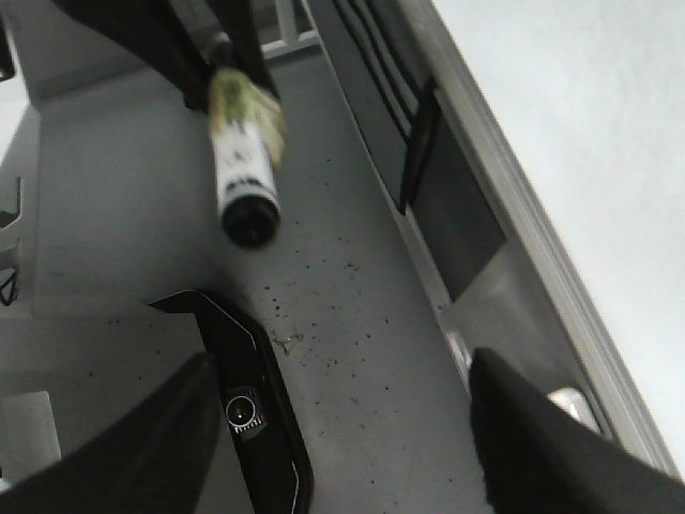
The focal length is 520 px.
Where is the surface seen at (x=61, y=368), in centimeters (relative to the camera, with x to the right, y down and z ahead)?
(-30.0, 12.9, 55.6)

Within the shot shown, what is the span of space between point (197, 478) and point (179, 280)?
41.57 inches

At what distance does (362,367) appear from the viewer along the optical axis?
103.0 centimetres

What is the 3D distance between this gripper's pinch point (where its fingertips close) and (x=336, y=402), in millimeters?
932

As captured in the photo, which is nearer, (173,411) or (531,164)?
(173,411)

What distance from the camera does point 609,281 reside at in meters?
0.250

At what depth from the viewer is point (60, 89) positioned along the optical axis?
126.2 centimetres

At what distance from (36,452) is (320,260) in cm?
69.6

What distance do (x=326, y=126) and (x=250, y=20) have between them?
1060 millimetres

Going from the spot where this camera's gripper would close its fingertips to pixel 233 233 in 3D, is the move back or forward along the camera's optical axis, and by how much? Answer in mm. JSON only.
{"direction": "forward", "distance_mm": 22}

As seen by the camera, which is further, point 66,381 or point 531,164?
point 66,381

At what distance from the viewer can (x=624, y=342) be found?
0.807ft

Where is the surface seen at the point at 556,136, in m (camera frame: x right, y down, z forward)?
(0.105, -0.055, 0.265)

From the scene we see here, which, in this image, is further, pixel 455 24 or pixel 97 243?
pixel 97 243

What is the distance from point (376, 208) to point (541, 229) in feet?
2.853

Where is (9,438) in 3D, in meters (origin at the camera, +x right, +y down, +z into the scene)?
(-0.279, 0.159, 0.436)

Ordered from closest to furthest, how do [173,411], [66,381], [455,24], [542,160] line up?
[173,411], [542,160], [455,24], [66,381]

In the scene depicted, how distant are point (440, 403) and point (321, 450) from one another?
241mm

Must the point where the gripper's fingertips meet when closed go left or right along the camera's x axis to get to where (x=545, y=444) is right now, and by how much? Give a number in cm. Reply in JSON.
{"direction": "right", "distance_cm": 2.9}

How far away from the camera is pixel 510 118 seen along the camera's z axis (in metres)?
0.283

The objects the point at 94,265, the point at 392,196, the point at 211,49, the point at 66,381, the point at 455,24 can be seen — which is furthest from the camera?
the point at 94,265

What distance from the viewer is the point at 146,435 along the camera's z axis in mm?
77

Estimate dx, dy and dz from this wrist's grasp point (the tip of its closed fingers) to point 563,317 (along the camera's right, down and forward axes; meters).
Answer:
(0.108, 0.004, 0.146)

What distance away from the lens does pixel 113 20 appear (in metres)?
0.152

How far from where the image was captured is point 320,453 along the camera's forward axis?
0.982m

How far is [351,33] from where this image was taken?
59.1cm

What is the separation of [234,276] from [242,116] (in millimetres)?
969
